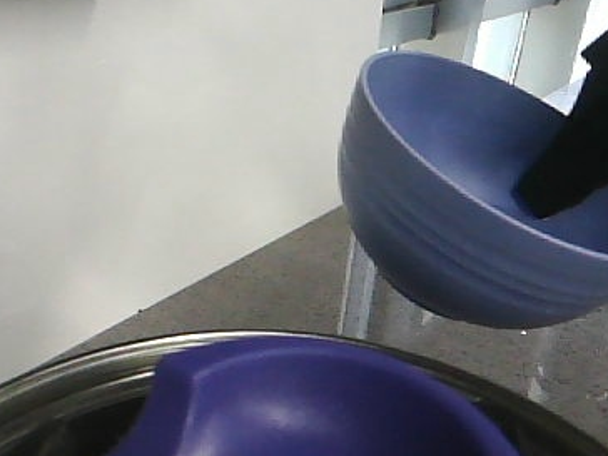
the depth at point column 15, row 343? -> Estimated at 542 mm.
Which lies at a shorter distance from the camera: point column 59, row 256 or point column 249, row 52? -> Point column 59, row 256 is closer.
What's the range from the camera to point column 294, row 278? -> It's about 730 mm away.
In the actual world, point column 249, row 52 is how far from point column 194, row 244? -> Close to 163 mm.
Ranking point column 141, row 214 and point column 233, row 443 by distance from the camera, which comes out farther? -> It's point column 141, row 214.
